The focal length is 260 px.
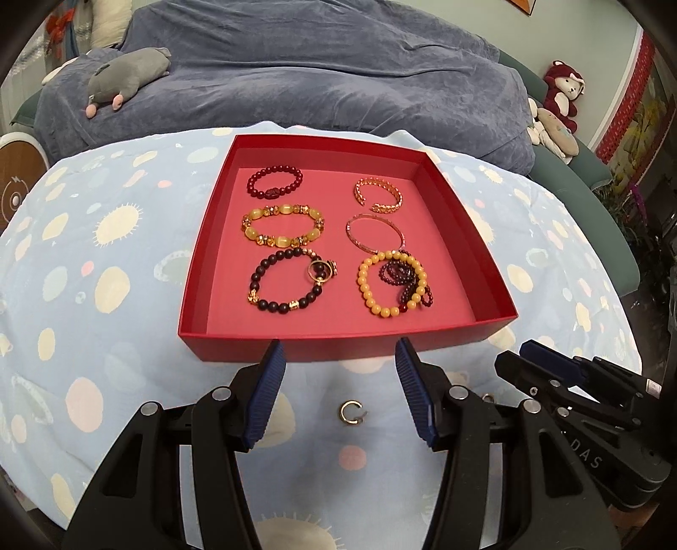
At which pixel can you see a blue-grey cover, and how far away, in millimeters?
(317, 72), 787 millimeters

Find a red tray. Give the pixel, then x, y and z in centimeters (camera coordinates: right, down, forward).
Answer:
[339, 339], at (0.0, 3.5, 14.0)

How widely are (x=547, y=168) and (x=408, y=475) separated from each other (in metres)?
1.41

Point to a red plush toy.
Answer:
(563, 93)

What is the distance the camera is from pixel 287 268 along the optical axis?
0.22m

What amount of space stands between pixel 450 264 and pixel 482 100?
1185mm

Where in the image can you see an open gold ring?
(351, 413)

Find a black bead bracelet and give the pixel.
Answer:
[279,281]

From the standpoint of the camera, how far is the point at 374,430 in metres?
0.15

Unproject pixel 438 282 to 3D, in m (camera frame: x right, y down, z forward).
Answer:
(0.096, 0.008, 0.240)

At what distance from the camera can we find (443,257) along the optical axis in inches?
10.34

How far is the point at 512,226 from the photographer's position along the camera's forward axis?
1.133 feet

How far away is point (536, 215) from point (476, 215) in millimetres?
216

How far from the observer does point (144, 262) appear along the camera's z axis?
7.47 inches

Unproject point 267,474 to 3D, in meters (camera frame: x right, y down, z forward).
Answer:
(-0.045, 0.127, 0.125)

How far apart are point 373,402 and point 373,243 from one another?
0.488ft

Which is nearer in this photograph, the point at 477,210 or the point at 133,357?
the point at 133,357

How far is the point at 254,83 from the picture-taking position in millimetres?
657

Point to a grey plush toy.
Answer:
(127,76)

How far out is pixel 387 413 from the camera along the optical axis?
16.4 cm

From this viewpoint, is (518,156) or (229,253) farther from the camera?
(518,156)

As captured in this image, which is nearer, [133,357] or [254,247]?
[133,357]

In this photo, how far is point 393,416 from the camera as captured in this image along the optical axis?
163 mm
